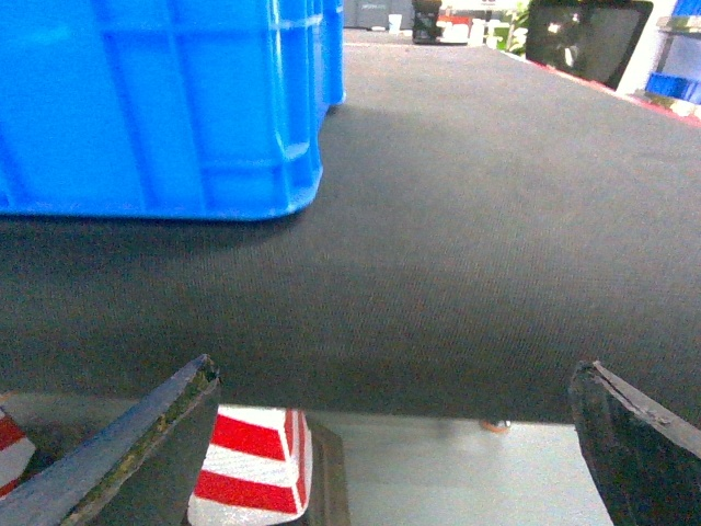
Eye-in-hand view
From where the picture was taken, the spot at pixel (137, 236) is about 218 millimeters away.
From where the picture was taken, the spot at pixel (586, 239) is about 232 millimeters away.
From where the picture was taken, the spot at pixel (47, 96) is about 183 millimeters away.
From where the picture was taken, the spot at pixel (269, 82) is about 183 millimeters away.
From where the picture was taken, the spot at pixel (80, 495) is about 60 millimeters away.
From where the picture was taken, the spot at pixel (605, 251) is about 222 millimeters away.
